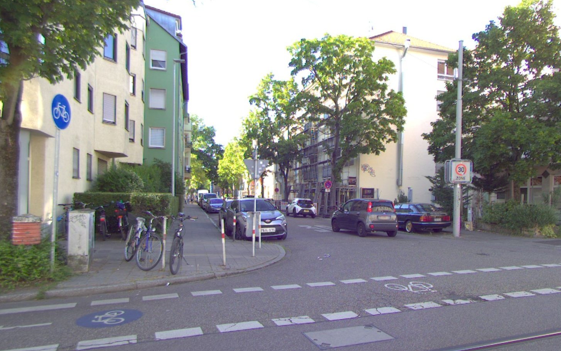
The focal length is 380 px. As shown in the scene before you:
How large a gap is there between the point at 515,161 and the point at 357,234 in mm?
8021

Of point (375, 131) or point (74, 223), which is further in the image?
point (375, 131)

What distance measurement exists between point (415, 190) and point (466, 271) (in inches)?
1081

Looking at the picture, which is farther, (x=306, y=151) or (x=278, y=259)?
(x=306, y=151)

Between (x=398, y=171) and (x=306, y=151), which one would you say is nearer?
(x=398, y=171)

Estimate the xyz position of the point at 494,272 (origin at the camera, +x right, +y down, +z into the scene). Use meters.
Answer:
(4.33, 1.88, 7.39)

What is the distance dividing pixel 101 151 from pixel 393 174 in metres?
23.6

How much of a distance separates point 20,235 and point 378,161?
2965 cm

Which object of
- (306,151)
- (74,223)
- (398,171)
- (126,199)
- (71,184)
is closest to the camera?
(74,223)

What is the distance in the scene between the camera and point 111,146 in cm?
1763

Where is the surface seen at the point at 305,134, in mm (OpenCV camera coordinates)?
(2772, -4288, 41440)

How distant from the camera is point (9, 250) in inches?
246

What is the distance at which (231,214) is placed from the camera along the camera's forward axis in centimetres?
1235

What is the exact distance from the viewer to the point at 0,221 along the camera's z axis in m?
6.61

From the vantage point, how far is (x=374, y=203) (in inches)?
576

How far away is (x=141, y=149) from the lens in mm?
25345

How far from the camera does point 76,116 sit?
48.2 feet

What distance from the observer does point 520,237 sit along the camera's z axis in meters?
14.6

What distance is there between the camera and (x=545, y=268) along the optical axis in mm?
7886

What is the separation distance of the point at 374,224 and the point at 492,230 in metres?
6.79

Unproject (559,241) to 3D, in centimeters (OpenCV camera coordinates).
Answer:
(1016, 229, 1325)

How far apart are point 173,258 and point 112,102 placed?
39.2ft

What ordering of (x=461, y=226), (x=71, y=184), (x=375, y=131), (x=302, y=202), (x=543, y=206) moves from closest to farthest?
(x=71, y=184) < (x=543, y=206) < (x=461, y=226) < (x=375, y=131) < (x=302, y=202)
